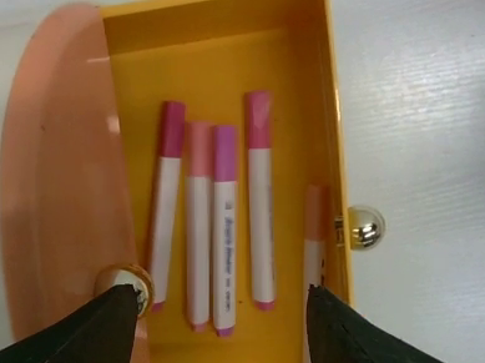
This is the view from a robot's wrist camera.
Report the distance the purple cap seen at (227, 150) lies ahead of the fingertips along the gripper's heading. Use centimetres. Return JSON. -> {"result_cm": 12.4}
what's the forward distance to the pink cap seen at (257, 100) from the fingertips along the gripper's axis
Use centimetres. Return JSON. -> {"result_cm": 14.0}
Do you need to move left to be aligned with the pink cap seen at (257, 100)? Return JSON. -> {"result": false}
